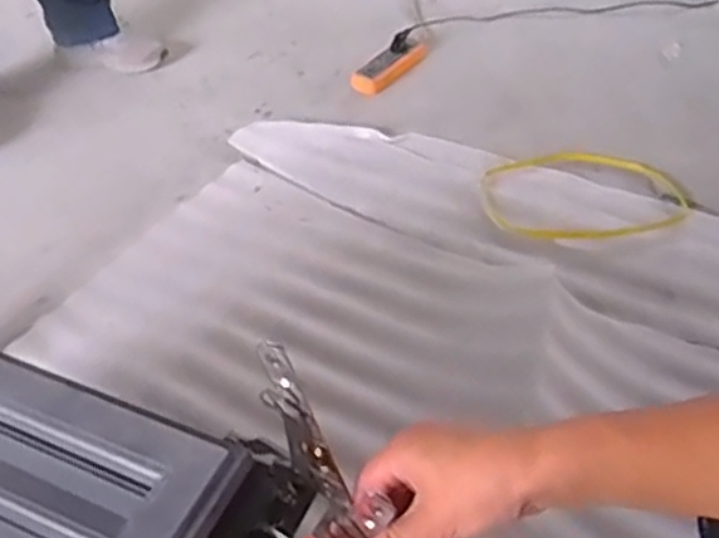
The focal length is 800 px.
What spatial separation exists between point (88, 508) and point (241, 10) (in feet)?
5.479

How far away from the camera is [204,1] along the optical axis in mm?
2026

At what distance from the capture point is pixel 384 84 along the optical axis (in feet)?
5.392

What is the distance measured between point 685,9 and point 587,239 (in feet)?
2.787

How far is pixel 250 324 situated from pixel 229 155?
451 millimetres

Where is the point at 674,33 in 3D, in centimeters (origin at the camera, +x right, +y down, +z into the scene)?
(67.5, -50.6, 169.6)

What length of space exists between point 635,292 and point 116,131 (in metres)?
1.001

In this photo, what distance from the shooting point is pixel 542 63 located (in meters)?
1.622

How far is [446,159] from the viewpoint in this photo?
1416 millimetres

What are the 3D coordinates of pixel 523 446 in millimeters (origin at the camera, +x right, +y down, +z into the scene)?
(88, 94, 443)

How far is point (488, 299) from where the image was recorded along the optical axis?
111.1cm

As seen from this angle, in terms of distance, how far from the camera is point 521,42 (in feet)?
5.427

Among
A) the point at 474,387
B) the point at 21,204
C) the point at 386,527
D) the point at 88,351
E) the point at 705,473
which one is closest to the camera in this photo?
the point at 705,473

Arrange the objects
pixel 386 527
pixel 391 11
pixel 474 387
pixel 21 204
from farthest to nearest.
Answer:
1. pixel 391 11
2. pixel 21 204
3. pixel 474 387
4. pixel 386 527

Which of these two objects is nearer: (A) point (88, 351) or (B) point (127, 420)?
(B) point (127, 420)

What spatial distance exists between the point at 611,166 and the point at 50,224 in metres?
0.967

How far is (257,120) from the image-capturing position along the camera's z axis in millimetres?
1577

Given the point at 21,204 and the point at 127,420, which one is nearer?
the point at 127,420

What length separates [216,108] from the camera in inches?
62.89

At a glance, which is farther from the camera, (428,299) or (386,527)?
(428,299)

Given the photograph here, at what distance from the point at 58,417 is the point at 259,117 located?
1.149 metres

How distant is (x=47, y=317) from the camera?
3.810 feet

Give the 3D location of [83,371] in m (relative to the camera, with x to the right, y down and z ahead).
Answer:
(-0.382, 0.140, 1.126)
